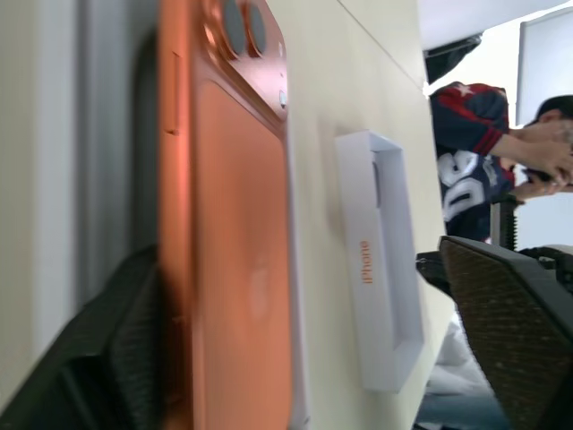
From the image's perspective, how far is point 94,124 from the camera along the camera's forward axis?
0.311 ft

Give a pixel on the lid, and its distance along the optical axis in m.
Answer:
[380,270], 0.265 m

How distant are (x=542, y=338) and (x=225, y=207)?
74 millimetres

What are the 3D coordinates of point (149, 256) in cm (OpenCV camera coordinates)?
(-3.0, 0.9, 7.6)

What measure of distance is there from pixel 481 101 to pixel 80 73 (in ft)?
3.473

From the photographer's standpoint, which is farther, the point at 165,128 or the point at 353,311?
the point at 353,311

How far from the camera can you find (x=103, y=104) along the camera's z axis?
0.319ft

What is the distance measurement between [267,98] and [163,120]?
0.059 meters

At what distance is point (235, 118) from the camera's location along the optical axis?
0.351 ft

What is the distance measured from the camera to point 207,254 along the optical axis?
0.082 metres

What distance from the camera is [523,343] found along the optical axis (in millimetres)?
65

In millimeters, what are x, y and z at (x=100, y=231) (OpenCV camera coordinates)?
(-49, 4, 93)

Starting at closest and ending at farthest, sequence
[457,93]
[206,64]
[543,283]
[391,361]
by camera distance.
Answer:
[543,283] → [206,64] → [391,361] → [457,93]

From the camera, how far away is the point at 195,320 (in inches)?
3.02

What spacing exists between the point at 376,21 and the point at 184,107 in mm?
417

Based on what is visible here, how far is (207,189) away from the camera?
0.281 ft

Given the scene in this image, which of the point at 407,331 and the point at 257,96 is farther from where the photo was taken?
the point at 407,331

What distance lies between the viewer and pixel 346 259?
0.917 ft
